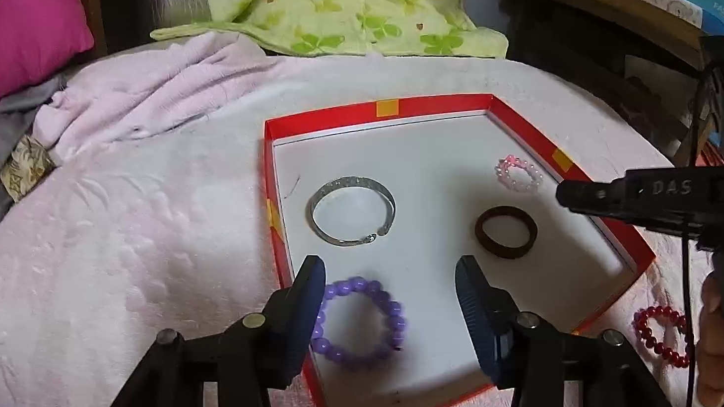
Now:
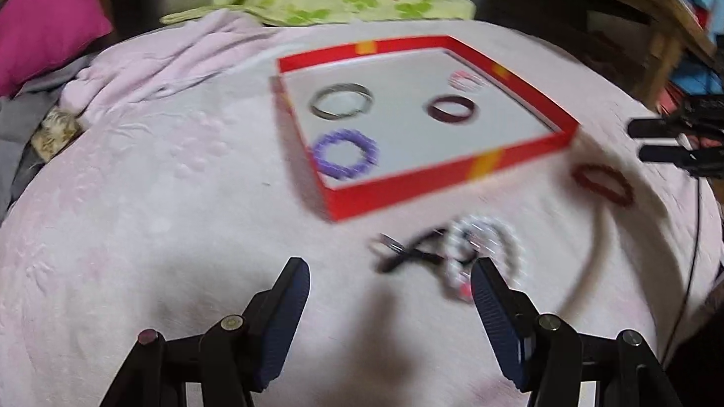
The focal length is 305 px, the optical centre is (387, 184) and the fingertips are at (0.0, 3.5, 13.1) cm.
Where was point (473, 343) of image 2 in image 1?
out of view
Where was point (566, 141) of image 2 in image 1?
[636, 278]
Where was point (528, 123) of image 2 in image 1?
[597, 251]
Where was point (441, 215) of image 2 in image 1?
out of view
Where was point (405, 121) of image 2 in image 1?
[441, 252]
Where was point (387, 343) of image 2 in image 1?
out of view
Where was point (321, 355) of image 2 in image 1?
out of view
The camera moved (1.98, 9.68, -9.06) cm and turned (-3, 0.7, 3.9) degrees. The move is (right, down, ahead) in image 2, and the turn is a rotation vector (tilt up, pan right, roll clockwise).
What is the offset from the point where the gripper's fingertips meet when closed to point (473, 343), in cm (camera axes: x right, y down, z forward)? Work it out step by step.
In image 1: out of view, so can't triangulate
Depth by eye ≈ 15.3 cm
Right of the camera ≈ 4.9 cm
Down from the camera ≈ 9.1 cm
Offset = (right, down, depth) - fingertips = (4.9, 9.1, 15.3) - (0.0, 3.5, 13.1) = (4.9, 5.6, 2.2) cm
Would the fingertips close on that exact spot? no
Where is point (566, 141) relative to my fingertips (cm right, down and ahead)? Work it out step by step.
In image 1: (636, 278)
Lens distortion: too large to triangulate
Depth by eye ≈ 27.5 cm
Right of the camera ≈ 18.6 cm
Down from the camera ≈ -4.4 cm
Offset = (right, down, depth) - fingertips = (18.6, -4.4, 27.5) - (0.0, 3.5, 13.1) = (18.6, -7.9, 14.4) cm
Would the fingertips close on that exact spot? no
